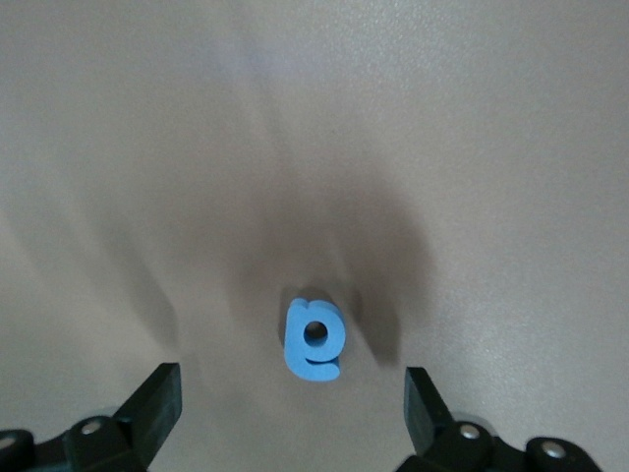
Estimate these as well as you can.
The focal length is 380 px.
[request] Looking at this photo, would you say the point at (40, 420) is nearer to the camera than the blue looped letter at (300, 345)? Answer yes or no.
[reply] no
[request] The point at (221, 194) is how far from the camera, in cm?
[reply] 14.6 cm
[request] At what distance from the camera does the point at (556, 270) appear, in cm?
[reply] 14.6 cm
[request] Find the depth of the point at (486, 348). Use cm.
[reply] 15.6 cm
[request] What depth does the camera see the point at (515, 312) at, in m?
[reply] 0.151 m
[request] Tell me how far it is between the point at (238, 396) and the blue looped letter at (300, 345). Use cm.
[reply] 4.4 cm
